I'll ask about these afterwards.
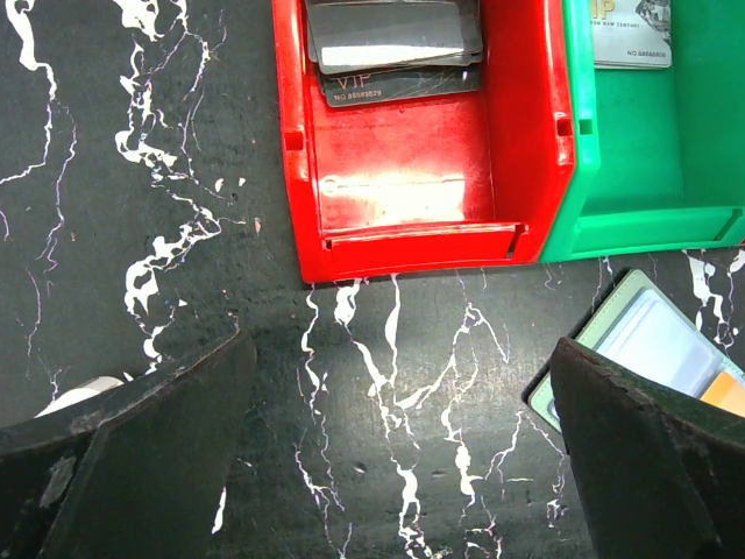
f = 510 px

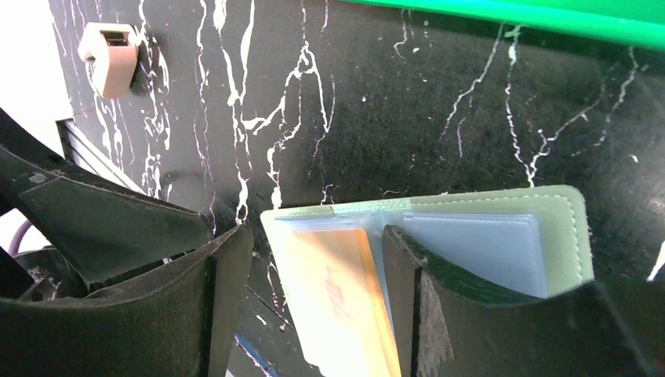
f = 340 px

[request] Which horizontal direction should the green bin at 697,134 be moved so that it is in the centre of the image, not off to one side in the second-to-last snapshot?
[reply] left
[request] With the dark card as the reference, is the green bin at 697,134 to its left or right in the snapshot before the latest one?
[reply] right
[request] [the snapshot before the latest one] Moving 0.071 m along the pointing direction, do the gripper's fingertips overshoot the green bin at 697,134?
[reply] no
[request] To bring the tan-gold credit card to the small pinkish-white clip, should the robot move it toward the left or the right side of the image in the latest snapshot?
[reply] left
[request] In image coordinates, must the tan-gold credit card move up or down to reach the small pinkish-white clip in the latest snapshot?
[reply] up
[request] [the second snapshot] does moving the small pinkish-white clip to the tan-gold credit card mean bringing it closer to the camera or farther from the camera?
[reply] closer
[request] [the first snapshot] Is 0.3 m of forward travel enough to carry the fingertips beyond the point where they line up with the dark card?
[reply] yes
